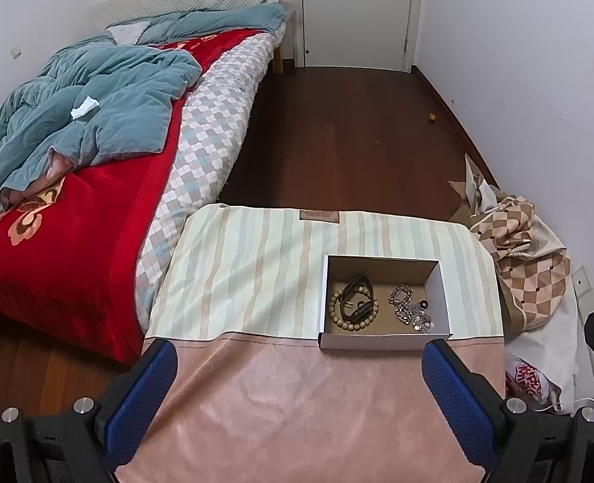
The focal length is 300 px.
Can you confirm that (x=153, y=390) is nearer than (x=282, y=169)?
Yes

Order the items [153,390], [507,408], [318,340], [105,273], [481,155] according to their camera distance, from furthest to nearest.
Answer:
[481,155] > [105,273] > [318,340] > [153,390] > [507,408]

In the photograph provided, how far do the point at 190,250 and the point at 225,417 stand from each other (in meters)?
0.296

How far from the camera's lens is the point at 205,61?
104.2 cm

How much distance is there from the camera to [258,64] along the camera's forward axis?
3.723 ft

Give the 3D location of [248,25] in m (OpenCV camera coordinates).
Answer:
(-0.268, -1.209, 1.368)

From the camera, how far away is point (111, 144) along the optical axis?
24.71 inches

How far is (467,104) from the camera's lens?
4.449 ft

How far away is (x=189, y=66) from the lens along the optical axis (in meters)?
0.840

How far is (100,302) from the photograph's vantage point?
1.544 ft

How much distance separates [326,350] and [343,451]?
15.2 cm

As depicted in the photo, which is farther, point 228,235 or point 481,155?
point 481,155

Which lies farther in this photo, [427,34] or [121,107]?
[427,34]

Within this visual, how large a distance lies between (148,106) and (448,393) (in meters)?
0.835

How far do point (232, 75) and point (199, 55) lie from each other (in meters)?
0.347

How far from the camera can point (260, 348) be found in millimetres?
426

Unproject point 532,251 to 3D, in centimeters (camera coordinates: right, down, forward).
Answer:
(73.0, 2.2, 73.2)

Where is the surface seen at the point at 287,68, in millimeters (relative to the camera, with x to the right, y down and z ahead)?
(-73, -1368, 2123)

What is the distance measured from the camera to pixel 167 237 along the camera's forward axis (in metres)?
0.532

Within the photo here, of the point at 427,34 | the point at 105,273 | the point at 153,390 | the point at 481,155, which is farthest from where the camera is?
the point at 427,34

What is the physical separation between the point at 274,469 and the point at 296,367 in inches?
6.05

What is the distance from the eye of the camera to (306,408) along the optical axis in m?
0.372

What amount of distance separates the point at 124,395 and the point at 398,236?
0.529 m
